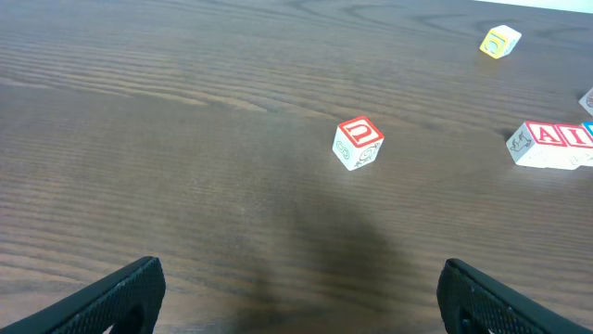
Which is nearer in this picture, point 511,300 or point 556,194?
point 511,300

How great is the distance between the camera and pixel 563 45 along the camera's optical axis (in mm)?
448

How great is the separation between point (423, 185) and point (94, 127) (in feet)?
0.996

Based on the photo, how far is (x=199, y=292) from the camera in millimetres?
195

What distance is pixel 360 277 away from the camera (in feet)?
0.688

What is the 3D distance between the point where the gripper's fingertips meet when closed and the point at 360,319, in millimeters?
124

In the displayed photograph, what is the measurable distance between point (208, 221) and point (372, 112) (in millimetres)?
197

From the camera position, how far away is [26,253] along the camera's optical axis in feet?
0.661

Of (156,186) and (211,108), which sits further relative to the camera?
(211,108)

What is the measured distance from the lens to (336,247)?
22.2cm

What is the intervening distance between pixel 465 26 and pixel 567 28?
0.180 metres

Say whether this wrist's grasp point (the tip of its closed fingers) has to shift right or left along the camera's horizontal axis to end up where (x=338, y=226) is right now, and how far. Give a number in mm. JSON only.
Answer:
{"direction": "right", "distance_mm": 32}

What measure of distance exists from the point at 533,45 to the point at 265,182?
0.461 m

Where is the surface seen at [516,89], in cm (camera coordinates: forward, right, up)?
(36.7, 26.9, 9.6)

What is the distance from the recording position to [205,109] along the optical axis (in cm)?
30.1

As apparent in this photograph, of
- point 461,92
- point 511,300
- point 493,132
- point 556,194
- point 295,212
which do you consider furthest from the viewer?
point 461,92

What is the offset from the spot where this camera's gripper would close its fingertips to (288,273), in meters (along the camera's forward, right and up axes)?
(0.112, -0.006, -0.039)

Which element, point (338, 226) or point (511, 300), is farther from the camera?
point (338, 226)

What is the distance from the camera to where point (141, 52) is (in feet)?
1.156

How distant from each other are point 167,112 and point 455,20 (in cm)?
45.1

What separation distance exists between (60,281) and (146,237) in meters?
0.056

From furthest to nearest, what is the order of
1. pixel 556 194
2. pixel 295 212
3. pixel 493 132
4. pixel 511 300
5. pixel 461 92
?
pixel 461 92
pixel 493 132
pixel 556 194
pixel 295 212
pixel 511 300

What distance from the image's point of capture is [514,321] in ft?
0.207

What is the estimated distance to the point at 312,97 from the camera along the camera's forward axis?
32.5 cm

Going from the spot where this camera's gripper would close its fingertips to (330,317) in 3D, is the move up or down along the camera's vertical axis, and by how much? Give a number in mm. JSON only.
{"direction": "down", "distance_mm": 62}

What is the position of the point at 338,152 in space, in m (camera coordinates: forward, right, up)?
(0.271, 0.036, 0.013)

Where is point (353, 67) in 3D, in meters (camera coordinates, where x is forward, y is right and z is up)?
(0.368, 0.067, 0.123)
